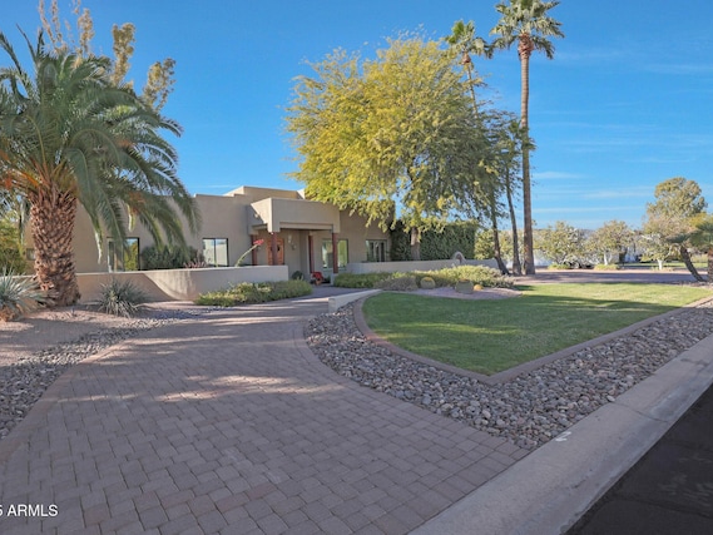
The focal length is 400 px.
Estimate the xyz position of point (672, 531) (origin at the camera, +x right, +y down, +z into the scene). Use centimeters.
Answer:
(202, 169, 251)

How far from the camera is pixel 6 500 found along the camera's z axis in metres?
3.05

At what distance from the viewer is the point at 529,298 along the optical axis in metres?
12.7

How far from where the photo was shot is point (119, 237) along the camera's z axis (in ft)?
33.1

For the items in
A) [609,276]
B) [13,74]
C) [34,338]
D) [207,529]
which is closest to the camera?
[207,529]

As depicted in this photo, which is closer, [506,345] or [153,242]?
[506,345]

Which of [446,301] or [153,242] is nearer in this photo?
[446,301]

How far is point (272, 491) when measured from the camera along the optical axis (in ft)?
9.81

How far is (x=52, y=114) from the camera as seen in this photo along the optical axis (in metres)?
9.50

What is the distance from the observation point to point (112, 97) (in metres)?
10.3

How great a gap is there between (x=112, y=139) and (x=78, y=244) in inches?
377

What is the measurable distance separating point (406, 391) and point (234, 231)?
17.6 m

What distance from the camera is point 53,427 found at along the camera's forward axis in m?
4.32

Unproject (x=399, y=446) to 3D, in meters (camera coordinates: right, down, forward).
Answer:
(0.39, 1.62, 3.64)

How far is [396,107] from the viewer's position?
1976 centimetres

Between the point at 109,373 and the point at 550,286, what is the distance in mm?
16249

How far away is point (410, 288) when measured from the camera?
15.9 m

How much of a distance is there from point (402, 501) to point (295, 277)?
20140 mm

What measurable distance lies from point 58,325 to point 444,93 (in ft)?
61.6

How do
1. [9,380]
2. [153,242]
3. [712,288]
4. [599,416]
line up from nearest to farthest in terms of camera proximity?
[599,416] → [9,380] → [712,288] → [153,242]

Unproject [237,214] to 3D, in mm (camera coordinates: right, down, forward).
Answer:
(-6095, -2711, 20949)

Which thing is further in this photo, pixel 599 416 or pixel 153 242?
pixel 153 242

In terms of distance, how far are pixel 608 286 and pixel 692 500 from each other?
52.2ft
